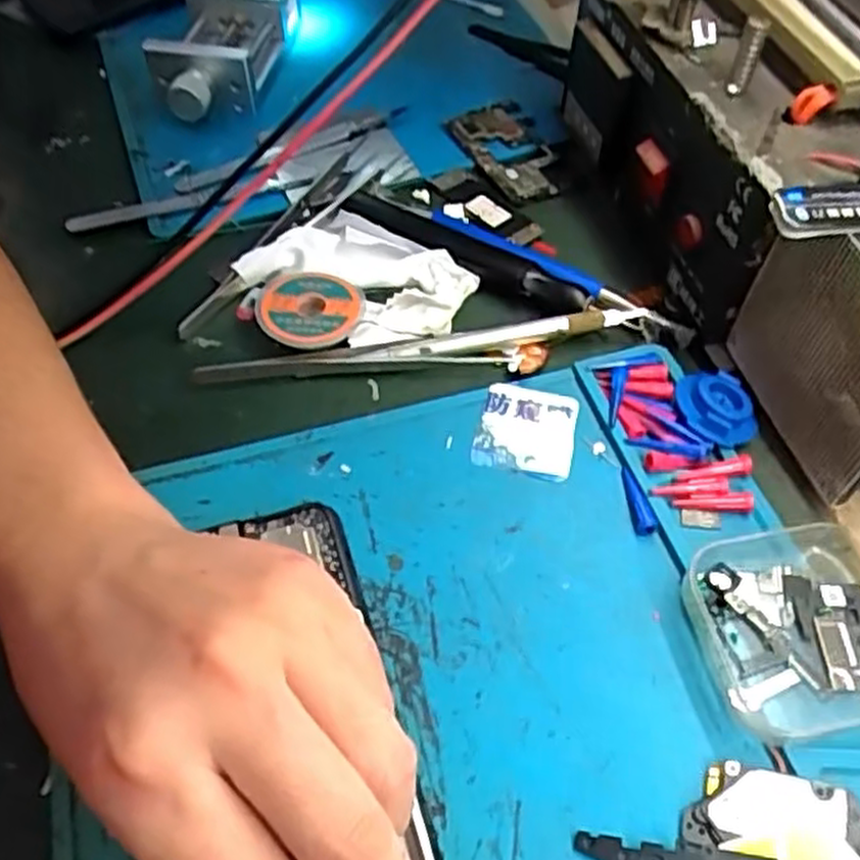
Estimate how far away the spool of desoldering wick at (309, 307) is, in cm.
33.8
